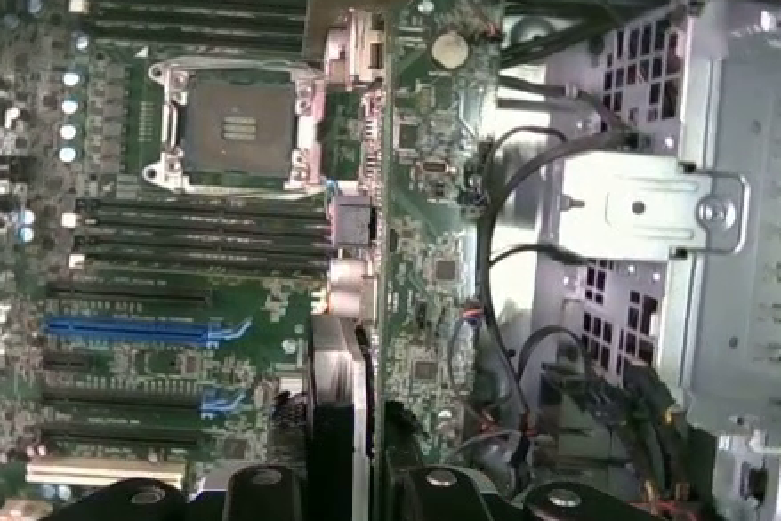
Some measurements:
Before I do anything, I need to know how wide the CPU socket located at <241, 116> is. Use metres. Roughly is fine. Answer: About 0.09 metres across.
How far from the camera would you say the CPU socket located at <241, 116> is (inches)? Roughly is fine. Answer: 15 inches or so.
